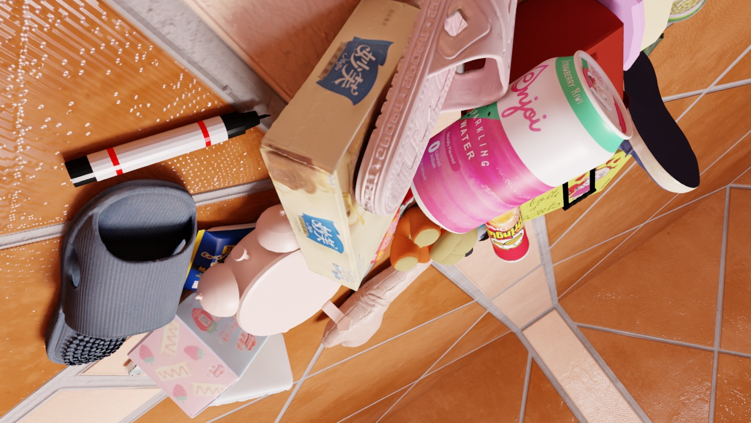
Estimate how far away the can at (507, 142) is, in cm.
43.8
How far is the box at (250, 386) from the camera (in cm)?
70.5
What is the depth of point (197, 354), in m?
0.527
